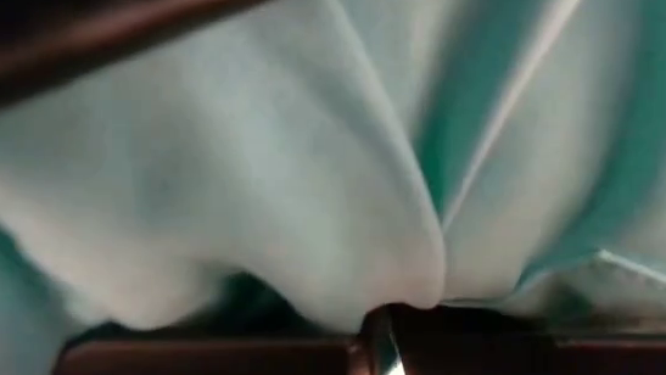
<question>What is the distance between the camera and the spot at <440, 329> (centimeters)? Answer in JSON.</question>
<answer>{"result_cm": 6.3}</answer>
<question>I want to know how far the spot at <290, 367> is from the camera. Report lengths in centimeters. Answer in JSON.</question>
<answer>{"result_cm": 3.6}</answer>
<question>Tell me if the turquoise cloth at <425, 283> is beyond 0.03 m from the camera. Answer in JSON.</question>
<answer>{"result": true}</answer>
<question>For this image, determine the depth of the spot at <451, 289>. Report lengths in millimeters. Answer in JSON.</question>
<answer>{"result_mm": 69}</answer>
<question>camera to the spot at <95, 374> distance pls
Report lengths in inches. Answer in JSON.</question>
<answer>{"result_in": 1.5}</answer>
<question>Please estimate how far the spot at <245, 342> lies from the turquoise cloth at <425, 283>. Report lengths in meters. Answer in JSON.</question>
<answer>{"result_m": 0.040}</answer>
